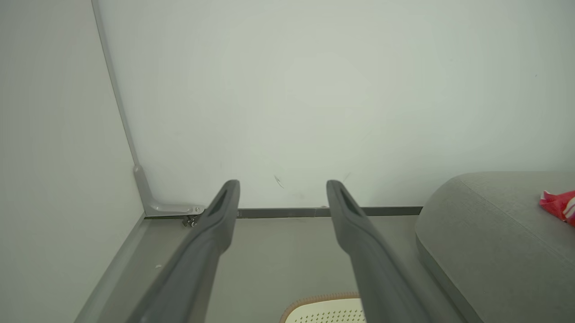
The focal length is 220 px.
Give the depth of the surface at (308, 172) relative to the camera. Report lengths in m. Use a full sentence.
The surface at (308, 172) sits 0.848 metres from the camera.
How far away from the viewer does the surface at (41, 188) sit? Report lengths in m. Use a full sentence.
Relative to the camera, the surface at (41, 188) sits at a depth of 0.416 metres.
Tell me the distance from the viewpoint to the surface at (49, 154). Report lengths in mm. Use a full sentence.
The depth of the surface at (49, 154) is 436 millimetres.
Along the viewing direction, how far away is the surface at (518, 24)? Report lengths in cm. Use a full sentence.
In camera coordinates, the surface at (518, 24) has a depth of 64.2 centimetres.
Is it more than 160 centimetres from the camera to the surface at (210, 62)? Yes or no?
No.
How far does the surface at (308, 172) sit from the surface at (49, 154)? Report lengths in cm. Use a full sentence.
Going straight from the surface at (49, 154) to the surface at (308, 172) covers 71.6 centimetres.
